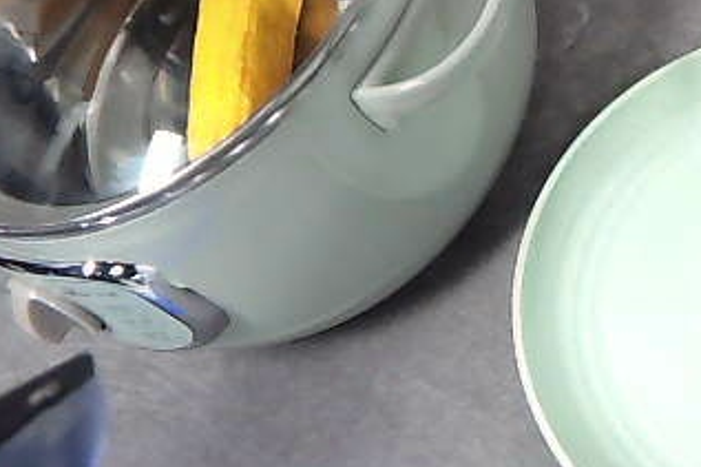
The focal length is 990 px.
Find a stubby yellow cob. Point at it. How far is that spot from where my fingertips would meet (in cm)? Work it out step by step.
Where the fingertips would meet: pixel (416, 380), depth ~ 13.4 cm
Stubby yellow cob: pixel (246, 36), depth ~ 40.4 cm
Ahead = object depth - fingertip depth = 40.4 - 13.4 = 27.0 cm
Right of the fingertips ~ -6.9 cm
Down from the fingertips ~ -8.7 cm
Straight-line distance = sqrt(ahead**2 + right**2 + down**2) = sqrt(27.0**2 + (-6.9)**2 + (-8.7)**2) = 29.2 cm
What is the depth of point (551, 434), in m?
0.344
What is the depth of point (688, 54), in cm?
38.3
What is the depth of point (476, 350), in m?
0.397
